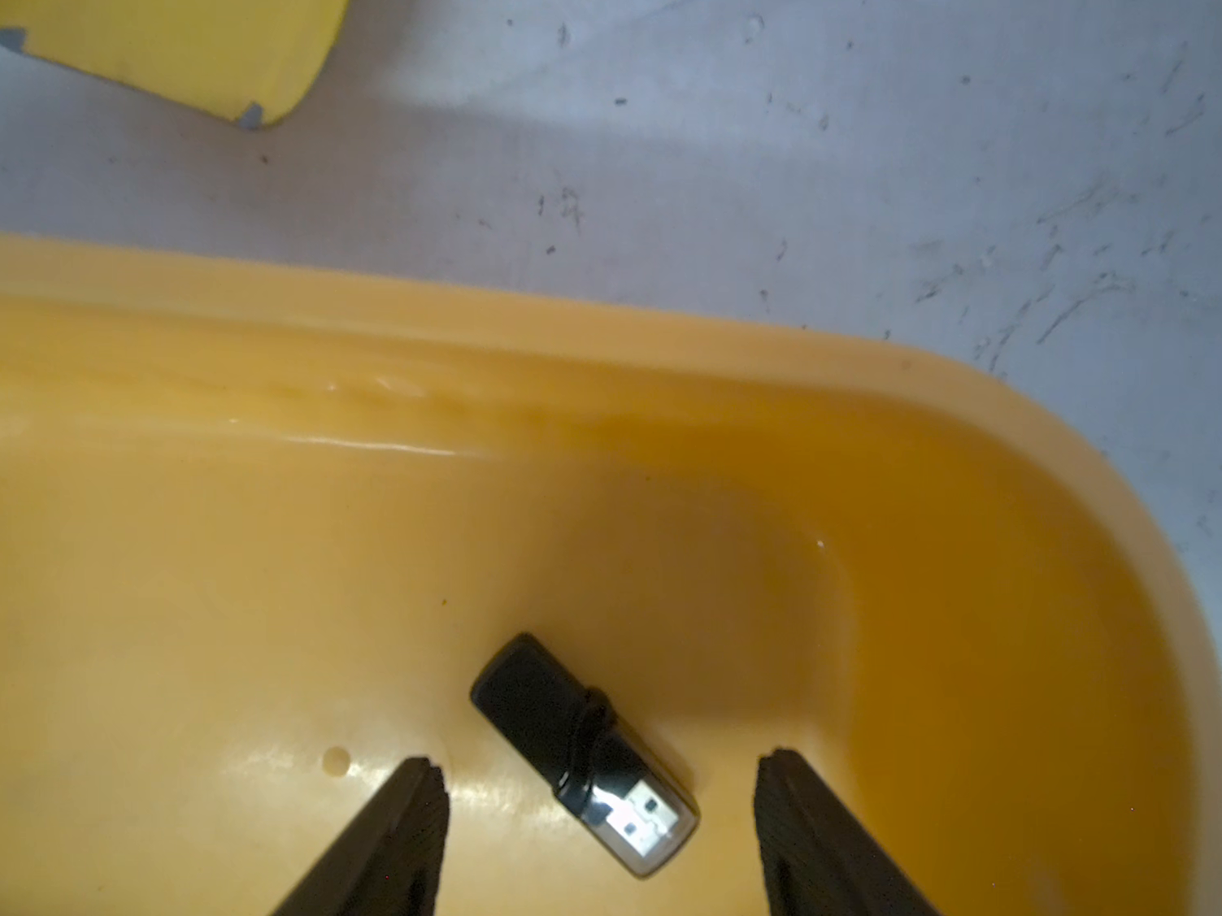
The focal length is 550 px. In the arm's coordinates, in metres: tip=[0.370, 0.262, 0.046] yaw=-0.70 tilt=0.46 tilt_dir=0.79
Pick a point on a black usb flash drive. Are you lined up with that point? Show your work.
Black usb flash drive: at (571, 739)
Spot straight below the gripper: (597, 738)
Error right in the image ~ -0.005 m
Error up in the image ~ 0.000 m
Image right, in the arm's axes = (cos(yaw), sin(yaw)) = (cos(-0.70), sin(-0.70)) = (0.765, -0.644)
Image up, in the arm's axes = (-sin(yaw), cos(yaw)) = (0.644, 0.765)
Move = error right * image right + error up * image up = -0.005 * (0.765, -0.644) + 0.000 * (0.644, 0.765) = (-0.004, 0.003) m
Goal = tip + move = (0.370, 0.262) + (-0.004, 0.003) = (0.366, 0.265) m
Length of the move = sqrt((-0.004)**2 + 0.003**2) = 0.005 m
Lined up (within 0.02 m)? 0.005 < 0.02, so yes
